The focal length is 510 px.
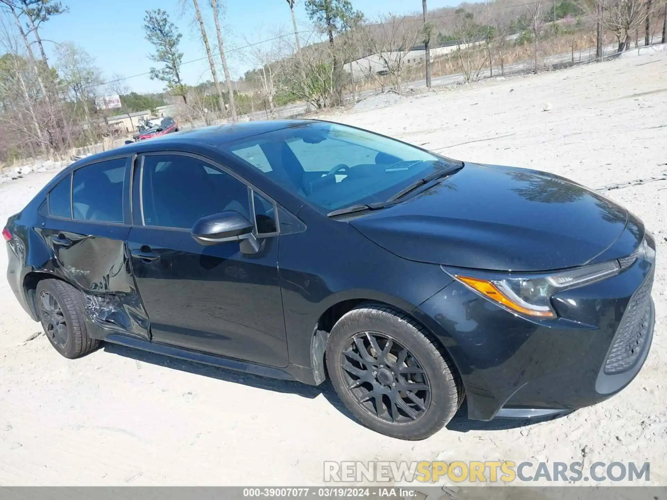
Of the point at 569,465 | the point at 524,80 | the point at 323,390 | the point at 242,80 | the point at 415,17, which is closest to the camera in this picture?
the point at 569,465

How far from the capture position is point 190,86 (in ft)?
130

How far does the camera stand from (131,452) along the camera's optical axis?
308 centimetres

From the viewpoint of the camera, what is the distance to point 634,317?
2.47 metres

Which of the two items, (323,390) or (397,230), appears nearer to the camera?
(397,230)

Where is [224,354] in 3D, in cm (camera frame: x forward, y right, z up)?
(327, -69, -67)

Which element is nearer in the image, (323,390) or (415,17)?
(323,390)

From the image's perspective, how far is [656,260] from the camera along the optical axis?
403 cm

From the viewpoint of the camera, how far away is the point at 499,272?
7.58 feet

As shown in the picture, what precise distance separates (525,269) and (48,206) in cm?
390

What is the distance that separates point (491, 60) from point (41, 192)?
26.3 m

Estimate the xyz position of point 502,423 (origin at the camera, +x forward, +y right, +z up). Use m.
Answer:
(2.77, 0.91, -0.94)

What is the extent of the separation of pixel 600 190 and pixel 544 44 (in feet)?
82.2

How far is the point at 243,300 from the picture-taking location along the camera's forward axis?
9.91 feet

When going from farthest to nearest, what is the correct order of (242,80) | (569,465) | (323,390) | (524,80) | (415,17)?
1. (242,80)
2. (415,17)
3. (524,80)
4. (323,390)
5. (569,465)

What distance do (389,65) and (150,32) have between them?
27309 millimetres

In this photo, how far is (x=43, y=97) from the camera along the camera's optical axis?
88.9 ft

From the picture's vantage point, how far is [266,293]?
9.54ft

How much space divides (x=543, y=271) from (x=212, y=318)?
1960mm

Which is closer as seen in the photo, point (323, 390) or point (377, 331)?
point (377, 331)

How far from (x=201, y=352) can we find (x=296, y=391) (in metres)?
0.68

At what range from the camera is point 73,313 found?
13.5 ft

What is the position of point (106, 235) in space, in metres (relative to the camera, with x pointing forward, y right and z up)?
(3.68, -1.62, 0.11)
